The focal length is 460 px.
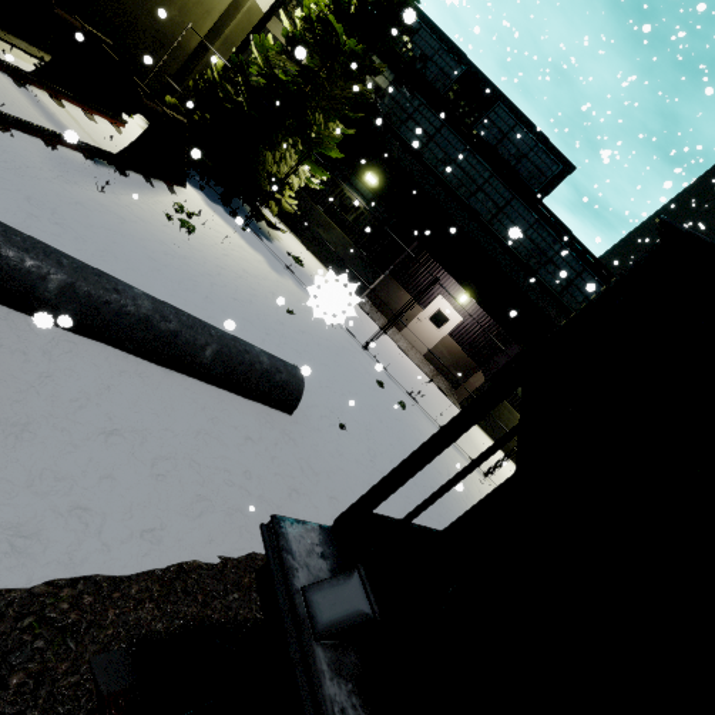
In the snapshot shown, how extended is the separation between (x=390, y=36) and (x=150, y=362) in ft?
43.2

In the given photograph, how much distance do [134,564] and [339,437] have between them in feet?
15.7

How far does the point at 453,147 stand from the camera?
1707cm

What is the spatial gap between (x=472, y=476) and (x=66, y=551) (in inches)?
441

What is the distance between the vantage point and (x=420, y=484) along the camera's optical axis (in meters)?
9.77

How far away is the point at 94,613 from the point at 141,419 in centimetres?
206

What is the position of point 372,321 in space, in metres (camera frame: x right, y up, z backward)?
(0.61, 1.49, -18.23)

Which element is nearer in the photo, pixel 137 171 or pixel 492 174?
pixel 137 171

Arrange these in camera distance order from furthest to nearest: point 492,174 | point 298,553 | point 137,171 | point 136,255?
point 492,174 > point 137,171 > point 136,255 > point 298,553

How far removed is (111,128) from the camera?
10627 mm

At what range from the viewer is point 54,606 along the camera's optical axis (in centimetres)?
320

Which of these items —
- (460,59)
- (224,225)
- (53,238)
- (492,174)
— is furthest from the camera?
(460,59)

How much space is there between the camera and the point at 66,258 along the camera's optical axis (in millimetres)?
5061

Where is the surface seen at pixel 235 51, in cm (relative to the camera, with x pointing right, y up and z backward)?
(-368, 925, -1316)

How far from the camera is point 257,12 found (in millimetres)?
14402

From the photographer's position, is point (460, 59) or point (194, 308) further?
point (460, 59)

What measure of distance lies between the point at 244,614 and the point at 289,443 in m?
2.94

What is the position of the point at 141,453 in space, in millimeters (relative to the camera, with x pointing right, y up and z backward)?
(-2170, -956, -4692)

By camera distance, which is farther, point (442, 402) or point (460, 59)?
point (460, 59)

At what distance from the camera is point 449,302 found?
2015 centimetres

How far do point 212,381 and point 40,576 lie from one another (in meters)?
3.37

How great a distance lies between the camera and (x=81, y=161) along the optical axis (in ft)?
26.5

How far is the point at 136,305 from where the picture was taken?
5.54 meters
